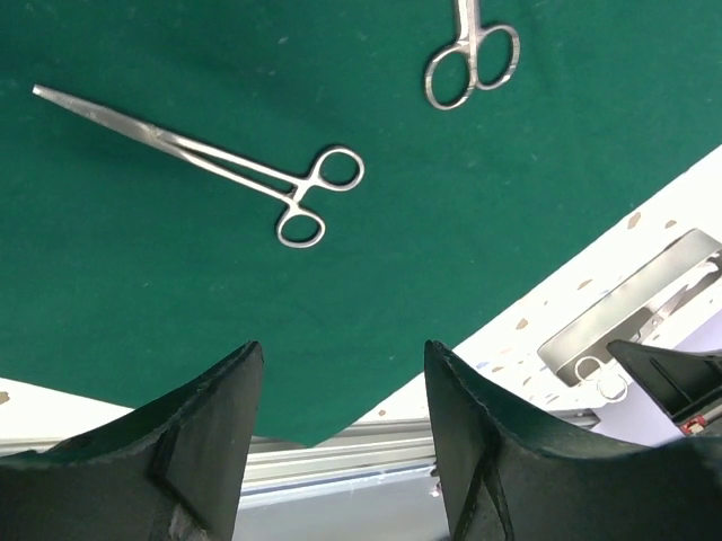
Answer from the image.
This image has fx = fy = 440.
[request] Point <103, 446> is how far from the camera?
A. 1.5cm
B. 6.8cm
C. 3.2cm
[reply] B
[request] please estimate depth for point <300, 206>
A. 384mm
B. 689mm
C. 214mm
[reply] C
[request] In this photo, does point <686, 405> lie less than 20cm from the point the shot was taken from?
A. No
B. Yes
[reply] A
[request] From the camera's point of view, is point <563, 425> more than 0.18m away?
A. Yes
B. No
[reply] B
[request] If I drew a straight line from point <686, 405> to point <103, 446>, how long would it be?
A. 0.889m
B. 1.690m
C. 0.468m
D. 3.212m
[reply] C
